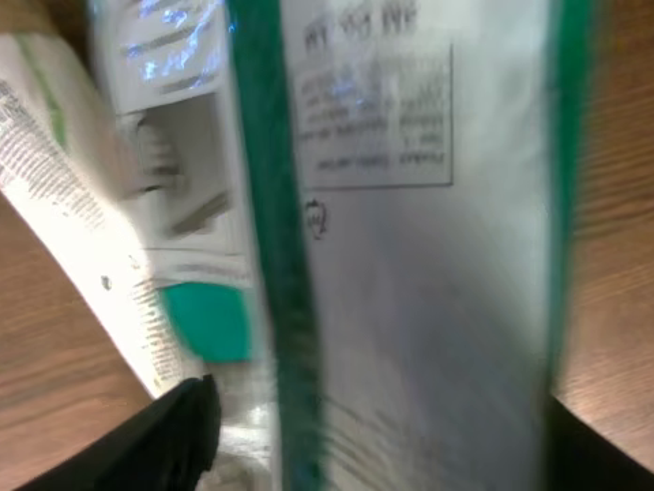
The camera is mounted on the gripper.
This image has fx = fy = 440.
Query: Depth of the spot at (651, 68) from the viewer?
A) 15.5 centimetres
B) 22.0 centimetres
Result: B
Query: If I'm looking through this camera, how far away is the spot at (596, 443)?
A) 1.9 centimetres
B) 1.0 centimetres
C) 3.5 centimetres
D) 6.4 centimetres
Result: D
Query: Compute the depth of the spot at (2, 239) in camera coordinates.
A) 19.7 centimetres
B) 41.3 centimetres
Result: A
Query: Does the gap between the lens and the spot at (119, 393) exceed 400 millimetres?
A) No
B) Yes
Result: A
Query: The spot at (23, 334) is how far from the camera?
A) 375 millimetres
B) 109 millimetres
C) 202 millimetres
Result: C
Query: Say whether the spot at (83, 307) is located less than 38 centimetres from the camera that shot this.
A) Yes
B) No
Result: A
